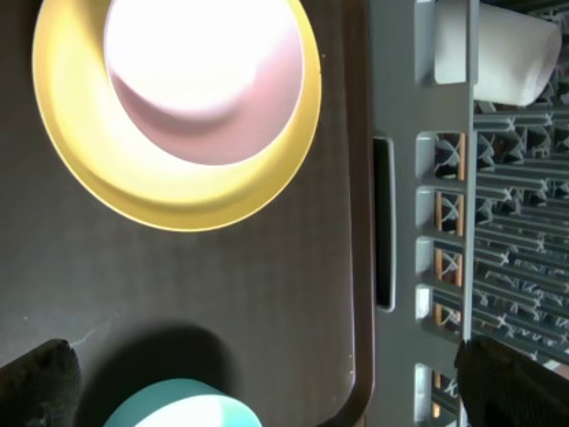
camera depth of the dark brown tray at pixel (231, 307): 33.2 centimetres
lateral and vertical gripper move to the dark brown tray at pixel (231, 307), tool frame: Left by 2.4 centimetres, then down by 14.3 centimetres
